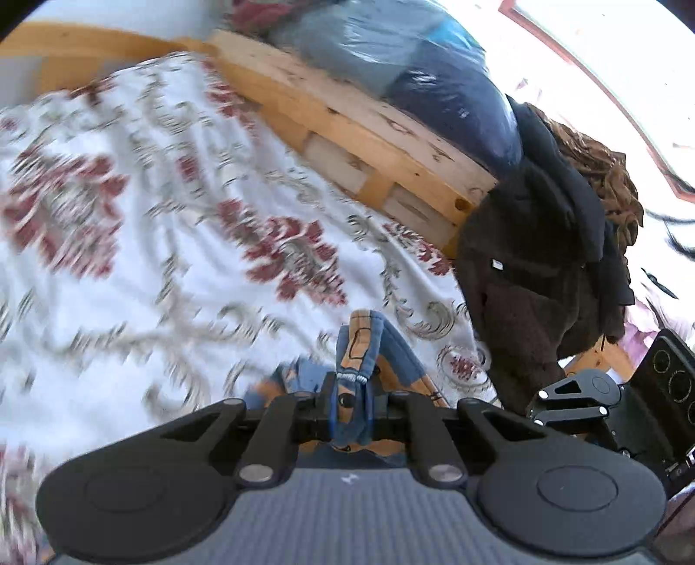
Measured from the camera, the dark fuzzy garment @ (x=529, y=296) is 485mm away.
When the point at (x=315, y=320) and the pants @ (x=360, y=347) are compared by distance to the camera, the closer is the pants @ (x=360, y=347).
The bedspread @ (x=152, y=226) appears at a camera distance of 283mm.
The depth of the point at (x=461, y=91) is 451mm.
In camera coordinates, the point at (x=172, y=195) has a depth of 319mm.
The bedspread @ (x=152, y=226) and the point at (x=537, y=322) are 542mm apart.
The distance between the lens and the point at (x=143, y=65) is 337mm.
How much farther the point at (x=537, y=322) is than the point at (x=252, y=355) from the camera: 178mm.
